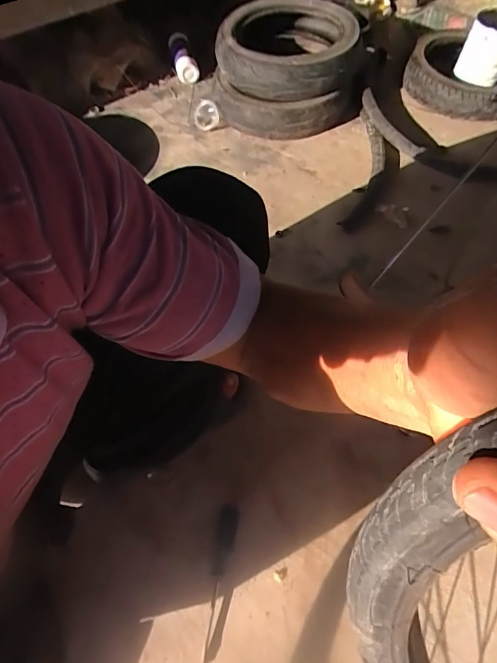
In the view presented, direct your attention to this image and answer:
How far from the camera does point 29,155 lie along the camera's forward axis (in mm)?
213

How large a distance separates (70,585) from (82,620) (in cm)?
4.8

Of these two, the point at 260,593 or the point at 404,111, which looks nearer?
the point at 260,593

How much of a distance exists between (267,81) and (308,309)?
103.5cm

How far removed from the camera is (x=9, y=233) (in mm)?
209

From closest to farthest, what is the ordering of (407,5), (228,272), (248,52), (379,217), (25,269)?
(25,269), (228,272), (379,217), (248,52), (407,5)

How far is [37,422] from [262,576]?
44.9cm

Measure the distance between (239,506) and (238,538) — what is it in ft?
0.150

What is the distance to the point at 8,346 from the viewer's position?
0.771ft

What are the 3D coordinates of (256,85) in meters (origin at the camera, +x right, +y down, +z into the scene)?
(0.021, -0.665, 1.130)

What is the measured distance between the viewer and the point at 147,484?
0.657 meters

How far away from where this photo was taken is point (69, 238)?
22.8cm

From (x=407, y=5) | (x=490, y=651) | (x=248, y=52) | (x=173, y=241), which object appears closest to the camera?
(x=173, y=241)

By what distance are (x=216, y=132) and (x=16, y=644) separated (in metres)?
1.157

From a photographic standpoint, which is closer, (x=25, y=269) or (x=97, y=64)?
(x=25, y=269)

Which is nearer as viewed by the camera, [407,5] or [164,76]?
[164,76]

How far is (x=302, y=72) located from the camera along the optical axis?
102.8 cm

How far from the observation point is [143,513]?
645 mm

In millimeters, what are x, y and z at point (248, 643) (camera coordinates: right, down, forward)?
(0, 413, 552)

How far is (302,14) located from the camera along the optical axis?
1224 millimetres

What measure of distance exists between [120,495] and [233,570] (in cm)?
20.8

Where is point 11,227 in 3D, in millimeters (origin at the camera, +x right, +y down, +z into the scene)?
(-118, -52, 209)

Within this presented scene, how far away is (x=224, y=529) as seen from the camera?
612mm
